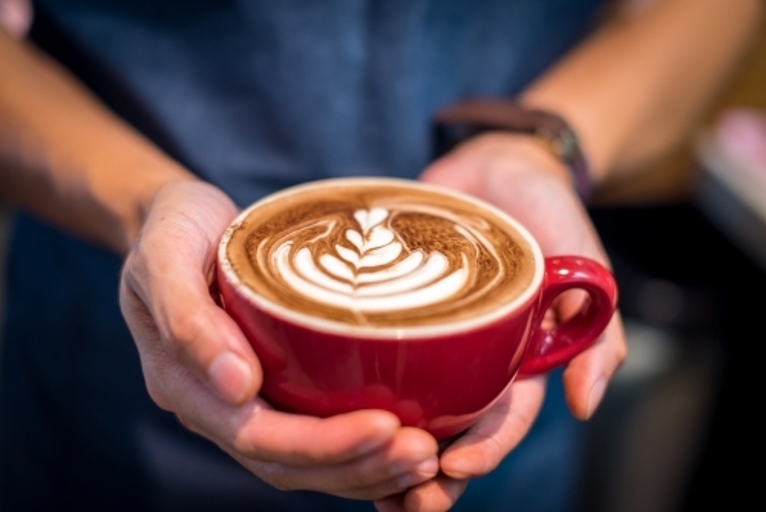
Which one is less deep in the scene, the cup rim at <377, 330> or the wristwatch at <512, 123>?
the cup rim
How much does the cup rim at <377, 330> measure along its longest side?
10.6 centimeters
